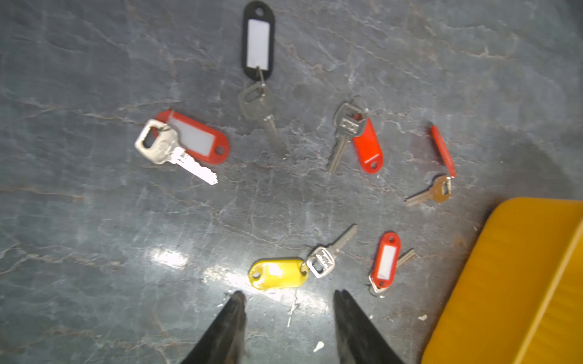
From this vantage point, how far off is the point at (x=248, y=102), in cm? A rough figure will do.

14 centimeters

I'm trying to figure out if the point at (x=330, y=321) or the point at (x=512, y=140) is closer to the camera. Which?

The point at (x=330, y=321)

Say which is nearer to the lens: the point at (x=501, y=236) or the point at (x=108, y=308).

The point at (x=108, y=308)

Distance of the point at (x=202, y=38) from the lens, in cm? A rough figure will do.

13 centimeters

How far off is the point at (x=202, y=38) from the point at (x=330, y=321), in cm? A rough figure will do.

23 centimeters

